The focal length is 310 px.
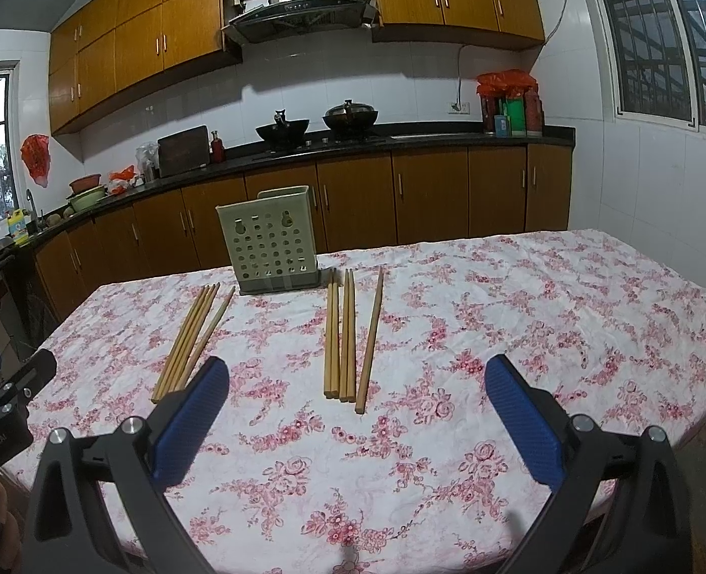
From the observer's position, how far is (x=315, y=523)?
16.5 cm

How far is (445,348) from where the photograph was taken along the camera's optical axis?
311mm

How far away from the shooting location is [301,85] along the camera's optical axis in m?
1.700

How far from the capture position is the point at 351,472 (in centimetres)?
20.1

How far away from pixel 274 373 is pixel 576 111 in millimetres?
2040

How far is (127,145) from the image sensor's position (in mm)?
1745

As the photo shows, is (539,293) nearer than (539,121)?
Yes

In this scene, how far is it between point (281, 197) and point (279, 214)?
0.025m

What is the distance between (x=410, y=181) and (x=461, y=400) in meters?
1.418

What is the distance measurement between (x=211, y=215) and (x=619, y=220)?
221.0 cm

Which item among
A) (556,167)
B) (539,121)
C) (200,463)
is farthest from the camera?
(539,121)

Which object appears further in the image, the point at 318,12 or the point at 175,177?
the point at 175,177

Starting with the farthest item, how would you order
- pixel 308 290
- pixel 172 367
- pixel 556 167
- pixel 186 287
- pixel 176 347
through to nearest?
pixel 556 167
pixel 186 287
pixel 308 290
pixel 176 347
pixel 172 367

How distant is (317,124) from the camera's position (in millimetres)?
1830

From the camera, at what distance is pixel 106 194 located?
177.3 cm

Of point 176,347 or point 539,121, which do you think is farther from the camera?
point 539,121

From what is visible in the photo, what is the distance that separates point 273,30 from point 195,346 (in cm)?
193.4

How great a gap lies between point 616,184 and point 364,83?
1.657 meters

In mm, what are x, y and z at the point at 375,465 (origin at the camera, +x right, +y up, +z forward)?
(16, -134, 205)

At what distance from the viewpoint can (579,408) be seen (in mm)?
207

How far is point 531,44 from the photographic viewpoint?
134.4cm

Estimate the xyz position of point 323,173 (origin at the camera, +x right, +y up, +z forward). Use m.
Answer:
(-0.146, 0.563, 1.459)

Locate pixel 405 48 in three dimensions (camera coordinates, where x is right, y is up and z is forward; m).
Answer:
(0.350, 1.587, 1.599)
